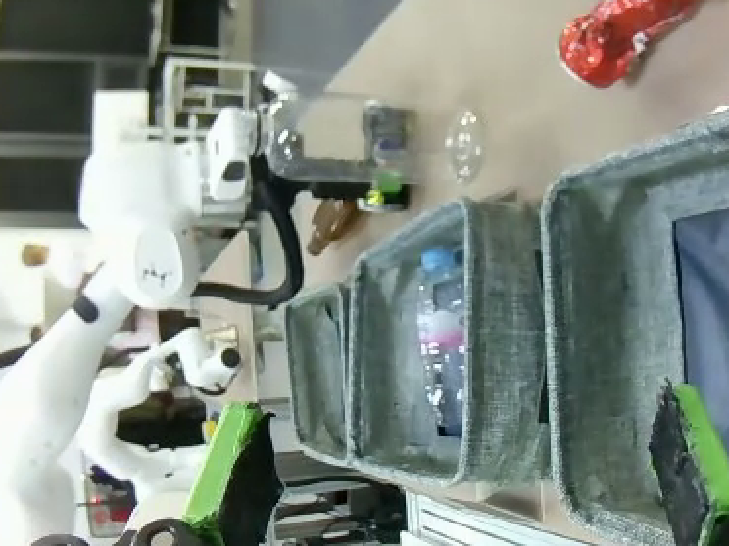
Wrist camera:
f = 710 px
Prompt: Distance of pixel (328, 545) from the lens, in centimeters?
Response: It's roughly 239.5 cm from the lens.

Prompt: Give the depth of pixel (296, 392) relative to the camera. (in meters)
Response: Its depth is about 1.068 m.

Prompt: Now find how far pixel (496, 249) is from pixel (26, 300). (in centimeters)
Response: It comes to 570.1 cm.

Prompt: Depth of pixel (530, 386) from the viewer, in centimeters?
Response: Close to 49.2 cm.

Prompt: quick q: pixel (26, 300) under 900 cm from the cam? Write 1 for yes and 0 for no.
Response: 1

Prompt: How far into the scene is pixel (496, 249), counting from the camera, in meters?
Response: Approximately 0.510 m.

